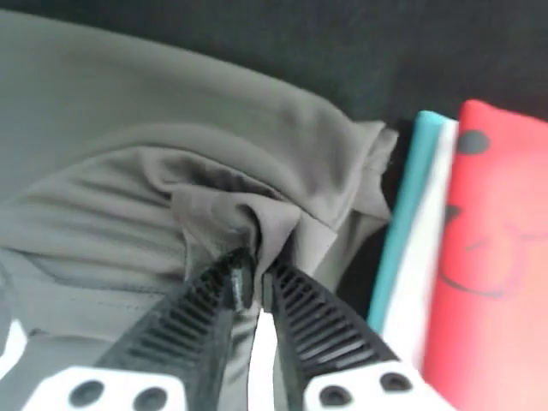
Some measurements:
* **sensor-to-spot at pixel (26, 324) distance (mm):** 138
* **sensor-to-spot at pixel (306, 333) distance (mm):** 92
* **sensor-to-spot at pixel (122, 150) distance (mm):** 136
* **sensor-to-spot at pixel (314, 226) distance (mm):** 139
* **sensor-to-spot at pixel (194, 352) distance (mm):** 86
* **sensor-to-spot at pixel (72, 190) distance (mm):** 135
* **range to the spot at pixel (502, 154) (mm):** 119
